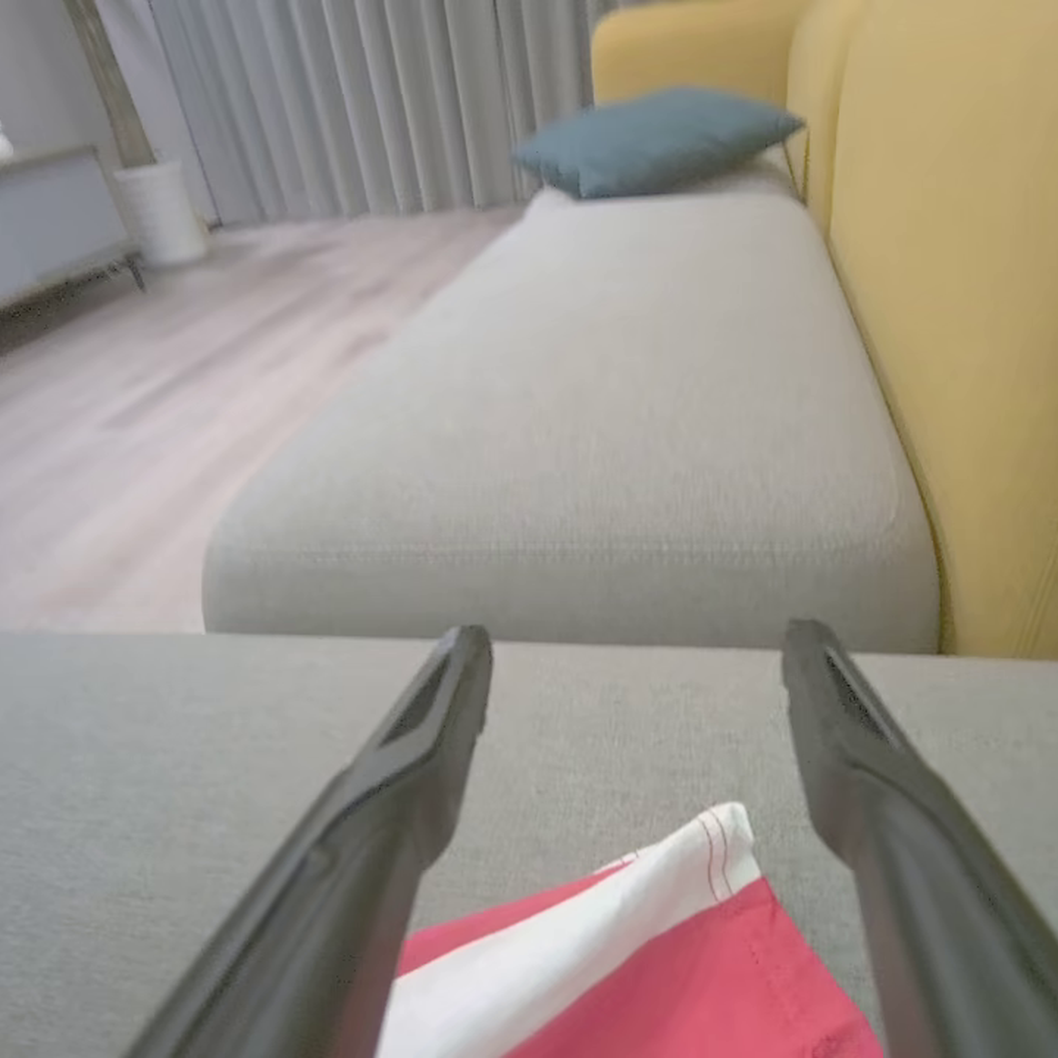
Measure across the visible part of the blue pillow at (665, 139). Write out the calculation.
True size ≈ 49.2 cm
Endpoints: (537, 173), (780, 110)
Apparent size = √((780 − 537)² + (173 − 110)²) = 251 px
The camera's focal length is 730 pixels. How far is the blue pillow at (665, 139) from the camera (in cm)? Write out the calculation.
Distance from the camera = focal length × true size / apparent size = 730 × 49.2 / 251 = 143.1 cm
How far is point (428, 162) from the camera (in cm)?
326.2
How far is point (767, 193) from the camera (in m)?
1.382
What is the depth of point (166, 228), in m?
2.805
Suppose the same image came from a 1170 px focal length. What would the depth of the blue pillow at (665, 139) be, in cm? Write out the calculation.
Distance from the camera = focal length × true size / apparent size = 1170 × 49.2 / 251 = 229.3 cm
